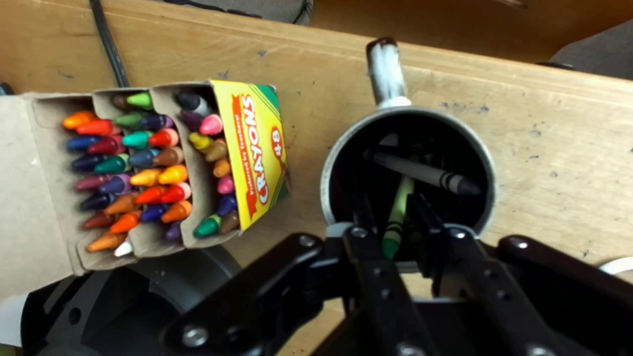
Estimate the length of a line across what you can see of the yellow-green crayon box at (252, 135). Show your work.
True span ≈ 7.3 cm
Edges: (242, 82), (268, 210)
Span in the image = sqrt((268 - 242)^2 + (210 - 82)^2) = 131 px
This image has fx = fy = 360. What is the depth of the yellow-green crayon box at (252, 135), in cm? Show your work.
Distance from the camera = focal length * true span / span in the image = 360 * 7.3 / 131 = 20.1 cm
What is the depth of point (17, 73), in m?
0.283
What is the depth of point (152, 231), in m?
0.164
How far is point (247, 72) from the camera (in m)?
0.247
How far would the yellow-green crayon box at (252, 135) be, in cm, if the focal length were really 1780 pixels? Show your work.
Distance from the camera = focal length * true span / span in the image = 1780 * 7.3 / 131 = 99.2 cm
